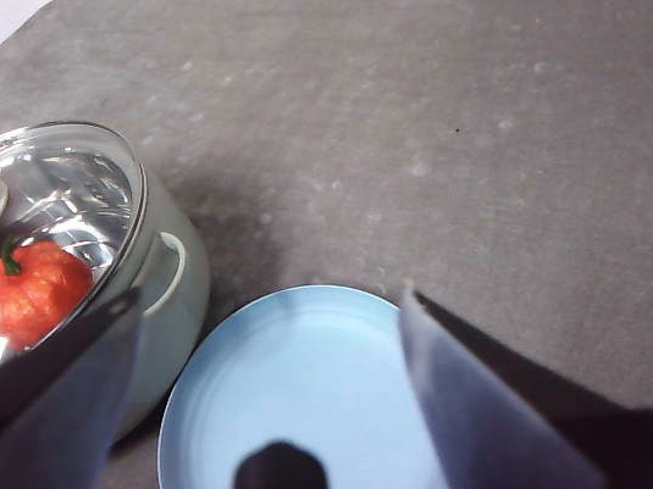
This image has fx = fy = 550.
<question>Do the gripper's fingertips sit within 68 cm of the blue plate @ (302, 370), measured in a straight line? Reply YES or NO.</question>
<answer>YES</answer>
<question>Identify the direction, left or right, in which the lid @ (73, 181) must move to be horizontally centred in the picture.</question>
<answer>Right</answer>
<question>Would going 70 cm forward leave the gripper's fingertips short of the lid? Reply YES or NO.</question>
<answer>NO</answer>
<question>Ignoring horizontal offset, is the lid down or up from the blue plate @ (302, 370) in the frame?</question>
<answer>Up</answer>
